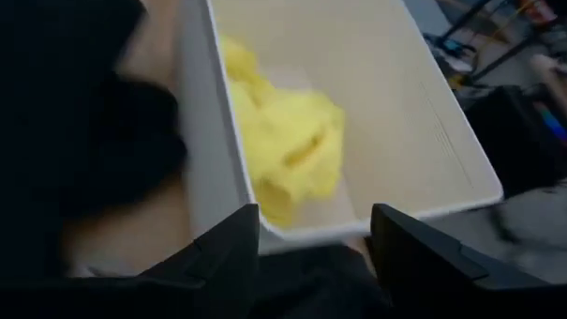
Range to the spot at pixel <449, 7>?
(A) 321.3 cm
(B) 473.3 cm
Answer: A
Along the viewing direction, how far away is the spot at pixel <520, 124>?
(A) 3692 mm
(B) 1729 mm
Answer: B
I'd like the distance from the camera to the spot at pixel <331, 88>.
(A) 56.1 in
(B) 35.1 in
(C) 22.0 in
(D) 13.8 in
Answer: C
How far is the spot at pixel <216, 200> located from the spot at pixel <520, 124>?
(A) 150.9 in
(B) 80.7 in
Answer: B
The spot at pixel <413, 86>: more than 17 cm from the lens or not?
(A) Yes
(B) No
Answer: A
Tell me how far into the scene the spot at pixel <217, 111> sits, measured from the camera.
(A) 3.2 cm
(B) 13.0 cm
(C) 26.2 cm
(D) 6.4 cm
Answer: C
